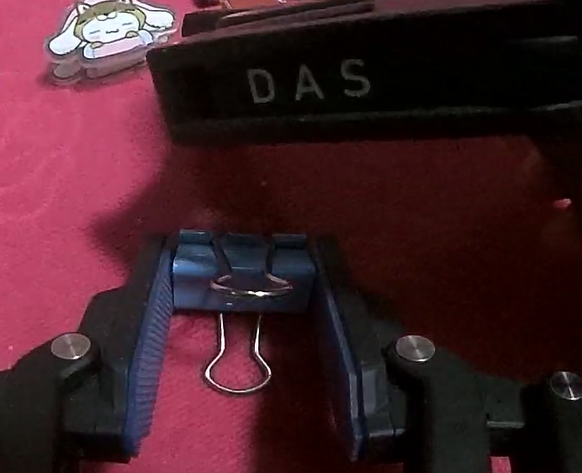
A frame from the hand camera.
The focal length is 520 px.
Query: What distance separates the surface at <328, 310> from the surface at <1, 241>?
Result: about 8.6 cm
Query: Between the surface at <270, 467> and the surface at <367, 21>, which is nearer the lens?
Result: the surface at <367, 21>
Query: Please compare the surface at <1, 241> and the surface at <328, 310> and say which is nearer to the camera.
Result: the surface at <328, 310>
